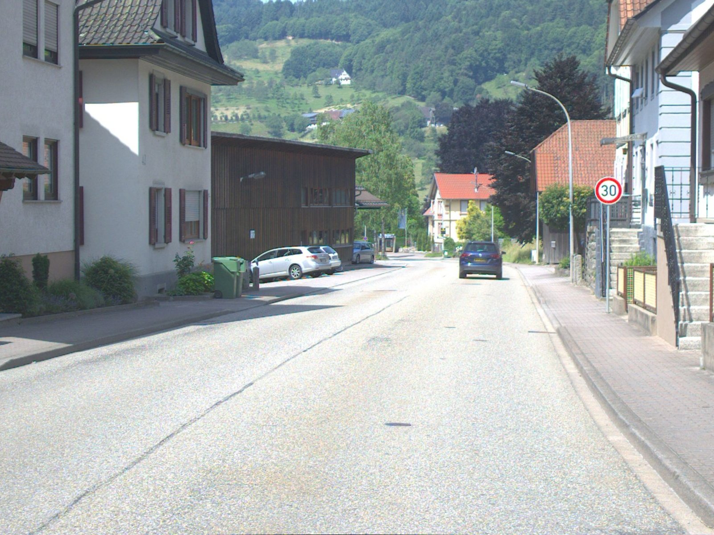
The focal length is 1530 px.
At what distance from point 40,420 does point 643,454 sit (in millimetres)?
5121

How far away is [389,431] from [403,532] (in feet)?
14.4

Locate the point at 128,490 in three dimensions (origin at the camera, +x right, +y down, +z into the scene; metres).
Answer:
(-1.39, 1.35, 9.31)

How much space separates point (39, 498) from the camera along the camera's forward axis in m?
9.04

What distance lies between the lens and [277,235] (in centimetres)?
7926

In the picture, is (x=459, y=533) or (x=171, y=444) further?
(x=171, y=444)

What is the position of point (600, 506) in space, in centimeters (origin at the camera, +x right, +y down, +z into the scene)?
(146, 143, 921)

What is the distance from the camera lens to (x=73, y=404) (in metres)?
14.5

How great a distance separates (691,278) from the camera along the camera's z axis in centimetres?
2119

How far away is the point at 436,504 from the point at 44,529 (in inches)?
93.1

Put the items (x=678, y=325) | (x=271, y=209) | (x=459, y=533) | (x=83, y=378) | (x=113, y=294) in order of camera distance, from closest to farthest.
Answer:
(x=459, y=533) < (x=83, y=378) < (x=678, y=325) < (x=113, y=294) < (x=271, y=209)

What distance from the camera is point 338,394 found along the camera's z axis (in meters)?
15.5

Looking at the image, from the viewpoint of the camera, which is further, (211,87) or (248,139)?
(248,139)

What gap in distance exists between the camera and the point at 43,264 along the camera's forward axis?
99.7ft

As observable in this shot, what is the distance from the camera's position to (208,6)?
148 feet

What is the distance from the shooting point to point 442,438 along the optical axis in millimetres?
12286

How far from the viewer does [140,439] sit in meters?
11.8

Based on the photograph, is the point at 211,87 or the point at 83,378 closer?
the point at 83,378

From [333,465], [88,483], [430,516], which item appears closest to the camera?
[430,516]

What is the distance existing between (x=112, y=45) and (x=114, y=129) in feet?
7.27

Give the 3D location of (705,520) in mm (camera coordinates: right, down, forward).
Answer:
(2007, 1449, 8859)

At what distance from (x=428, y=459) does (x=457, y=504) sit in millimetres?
1857

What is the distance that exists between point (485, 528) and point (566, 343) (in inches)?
654
